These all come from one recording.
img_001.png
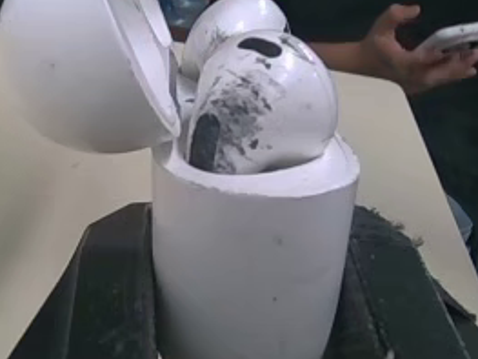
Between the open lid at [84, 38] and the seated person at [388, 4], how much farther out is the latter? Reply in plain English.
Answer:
The gap is 33.7 inches.
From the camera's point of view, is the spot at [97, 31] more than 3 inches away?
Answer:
Nope
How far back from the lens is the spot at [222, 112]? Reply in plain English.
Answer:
It's roughly 2.6 inches from the lens.
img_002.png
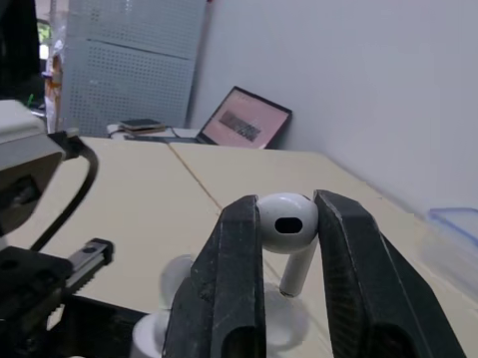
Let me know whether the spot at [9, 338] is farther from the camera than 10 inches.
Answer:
Nope
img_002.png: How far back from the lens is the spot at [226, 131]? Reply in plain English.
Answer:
Looks like 45.9 inches.
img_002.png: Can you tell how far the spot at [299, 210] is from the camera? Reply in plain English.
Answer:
Roughly 3.7 inches from the viewpoint.
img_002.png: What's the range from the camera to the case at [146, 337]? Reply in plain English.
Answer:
Roughly 4.9 inches.
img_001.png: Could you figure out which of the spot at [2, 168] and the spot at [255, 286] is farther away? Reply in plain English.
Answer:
The spot at [2, 168] is further away.
